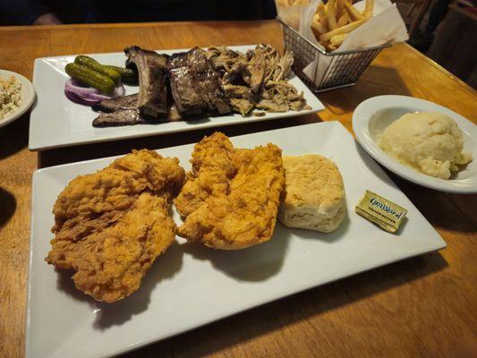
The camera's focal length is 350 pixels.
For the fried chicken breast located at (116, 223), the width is one hundred seventeen millimetres.
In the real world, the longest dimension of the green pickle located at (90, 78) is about sixty-two millimetres.
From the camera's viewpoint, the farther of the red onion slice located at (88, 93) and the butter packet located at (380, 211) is the red onion slice.
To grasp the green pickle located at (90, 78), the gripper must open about eighteen millimetres.
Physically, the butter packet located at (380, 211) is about forty-two millimetres in length.
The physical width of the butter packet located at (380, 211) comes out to twenty-four millimetres.
